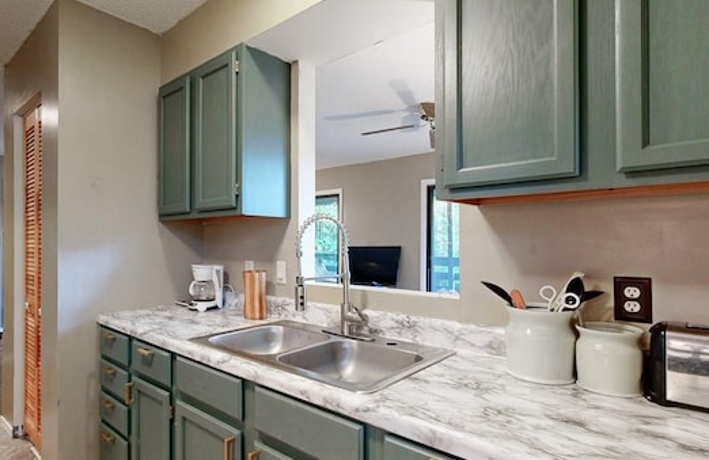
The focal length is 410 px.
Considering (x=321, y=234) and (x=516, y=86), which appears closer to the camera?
(x=516, y=86)

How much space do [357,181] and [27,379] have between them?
4537mm

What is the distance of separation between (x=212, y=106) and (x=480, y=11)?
135 cm

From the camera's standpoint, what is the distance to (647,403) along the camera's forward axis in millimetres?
938

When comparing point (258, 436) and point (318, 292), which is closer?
point (258, 436)

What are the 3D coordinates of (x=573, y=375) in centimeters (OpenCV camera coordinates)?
(57, 38, 107)

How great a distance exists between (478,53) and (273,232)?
4.41ft

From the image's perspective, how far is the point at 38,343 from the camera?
7.77ft

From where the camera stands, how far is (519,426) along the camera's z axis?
0.83m

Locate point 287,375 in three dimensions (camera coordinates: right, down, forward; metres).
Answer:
(-0.19, 0.41, 1.14)

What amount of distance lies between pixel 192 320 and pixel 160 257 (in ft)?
2.05

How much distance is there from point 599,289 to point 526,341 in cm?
27

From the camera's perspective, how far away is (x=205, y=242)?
2526 millimetres

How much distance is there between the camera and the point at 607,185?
0.94 meters

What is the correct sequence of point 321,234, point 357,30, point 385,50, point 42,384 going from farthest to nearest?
point 321,234 > point 385,50 > point 42,384 > point 357,30

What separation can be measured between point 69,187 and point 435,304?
5.93 ft

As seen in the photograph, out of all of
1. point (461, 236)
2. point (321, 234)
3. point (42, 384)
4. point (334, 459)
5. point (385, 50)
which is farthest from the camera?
point (321, 234)

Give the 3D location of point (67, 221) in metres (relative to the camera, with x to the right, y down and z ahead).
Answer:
(-1.39, -0.04, 1.97)

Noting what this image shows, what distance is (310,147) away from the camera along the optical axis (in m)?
2.10

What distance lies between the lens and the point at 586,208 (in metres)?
1.18

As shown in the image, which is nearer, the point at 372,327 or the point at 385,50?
the point at 372,327

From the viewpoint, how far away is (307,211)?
2069 mm

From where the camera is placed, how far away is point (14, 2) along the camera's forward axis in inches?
80.9
